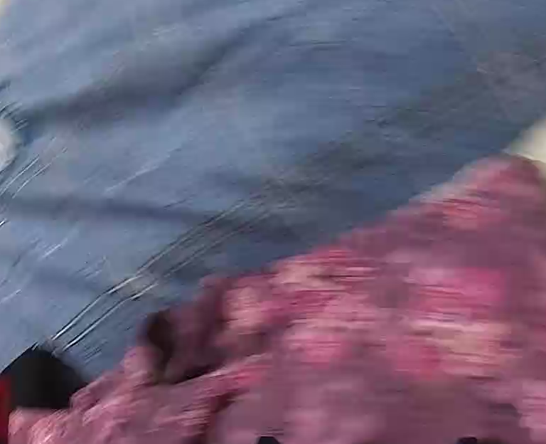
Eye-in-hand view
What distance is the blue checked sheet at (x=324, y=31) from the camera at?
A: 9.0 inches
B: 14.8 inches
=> A
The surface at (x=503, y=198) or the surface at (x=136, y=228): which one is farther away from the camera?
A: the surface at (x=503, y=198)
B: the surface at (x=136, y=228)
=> B
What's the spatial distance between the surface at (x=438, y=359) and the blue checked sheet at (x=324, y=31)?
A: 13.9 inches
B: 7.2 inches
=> B
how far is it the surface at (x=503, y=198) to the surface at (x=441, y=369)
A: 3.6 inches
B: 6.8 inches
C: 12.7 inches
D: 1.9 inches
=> A
